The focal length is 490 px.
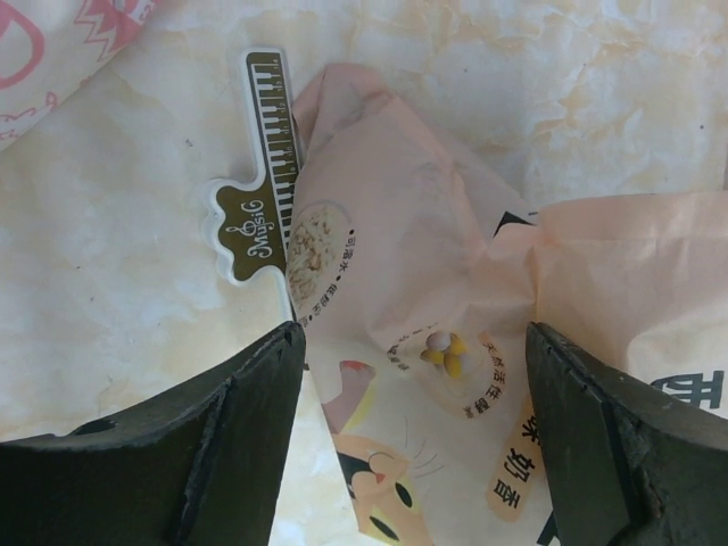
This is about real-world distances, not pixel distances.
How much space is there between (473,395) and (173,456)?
0.085 m

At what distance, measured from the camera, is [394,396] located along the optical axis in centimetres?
14.2

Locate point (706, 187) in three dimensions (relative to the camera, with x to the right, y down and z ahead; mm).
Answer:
(231, -58, 307)

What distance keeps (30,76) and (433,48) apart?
0.543 feet

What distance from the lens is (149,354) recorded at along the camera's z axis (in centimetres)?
23.4

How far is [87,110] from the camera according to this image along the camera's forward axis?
0.682 feet

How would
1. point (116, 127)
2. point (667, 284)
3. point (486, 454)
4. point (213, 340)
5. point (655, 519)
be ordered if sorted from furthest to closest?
point (213, 340) → point (116, 127) → point (486, 454) → point (667, 284) → point (655, 519)

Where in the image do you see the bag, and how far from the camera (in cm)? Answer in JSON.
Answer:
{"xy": [413, 262], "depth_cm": 14.0}

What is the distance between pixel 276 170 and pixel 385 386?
0.124 metres

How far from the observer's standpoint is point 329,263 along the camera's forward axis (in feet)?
0.498

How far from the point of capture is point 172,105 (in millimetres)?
215

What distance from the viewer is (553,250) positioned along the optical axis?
4.97 inches

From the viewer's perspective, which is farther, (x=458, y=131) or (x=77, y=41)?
(x=458, y=131)

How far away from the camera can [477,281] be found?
13.5cm

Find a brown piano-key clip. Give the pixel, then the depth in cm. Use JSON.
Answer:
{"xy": [258, 193], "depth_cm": 22.1}

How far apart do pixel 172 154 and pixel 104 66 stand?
0.040m

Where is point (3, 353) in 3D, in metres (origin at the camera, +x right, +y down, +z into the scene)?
(-0.148, 0.033, 0.218)

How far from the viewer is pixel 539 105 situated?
261 mm

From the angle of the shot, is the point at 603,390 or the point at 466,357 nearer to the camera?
the point at 603,390
